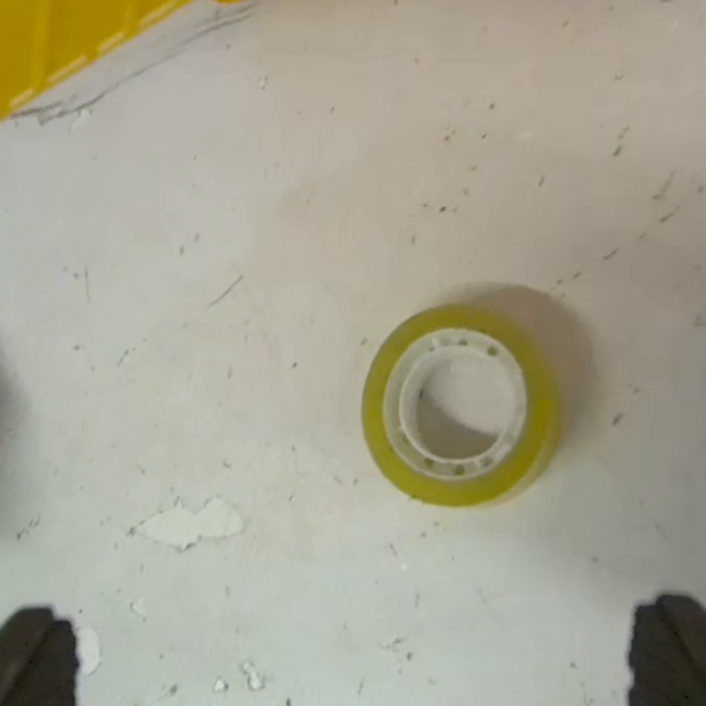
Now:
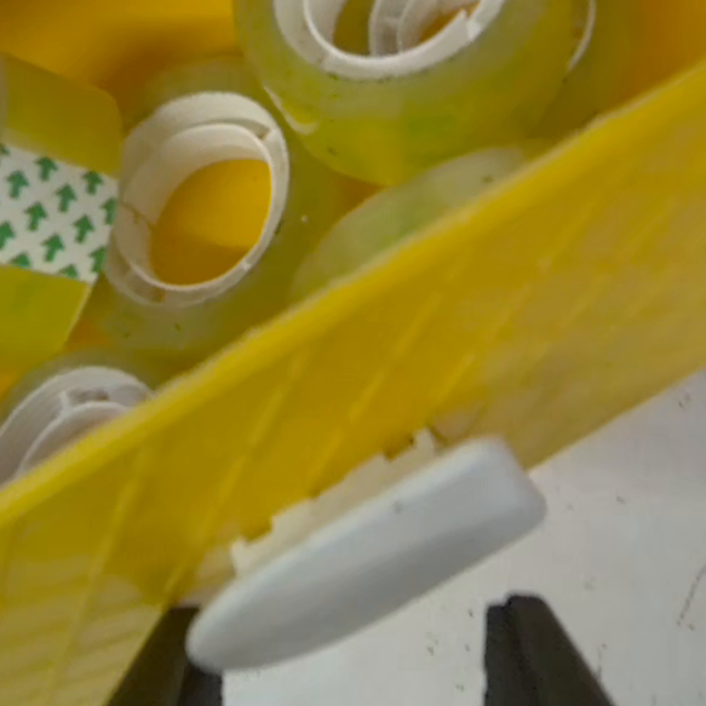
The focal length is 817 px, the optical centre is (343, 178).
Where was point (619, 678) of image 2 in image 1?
[638, 155]
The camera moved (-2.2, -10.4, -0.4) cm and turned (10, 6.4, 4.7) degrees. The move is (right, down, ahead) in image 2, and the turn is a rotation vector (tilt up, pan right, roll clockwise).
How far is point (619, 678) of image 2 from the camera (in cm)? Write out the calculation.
In image 1: (638, 155)
Lens distortion: small, but non-square pixels can throw off triangulation
Estimated depth ≈ 22.9 cm
